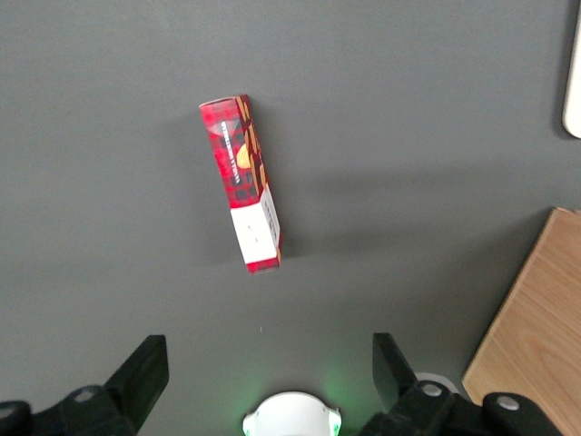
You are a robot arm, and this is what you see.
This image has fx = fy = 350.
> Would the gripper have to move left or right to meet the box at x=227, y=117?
Left!
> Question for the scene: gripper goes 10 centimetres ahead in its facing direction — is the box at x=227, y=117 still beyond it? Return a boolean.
True
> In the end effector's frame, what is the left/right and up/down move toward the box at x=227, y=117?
Left by 5.5 centimetres / up by 12.6 centimetres
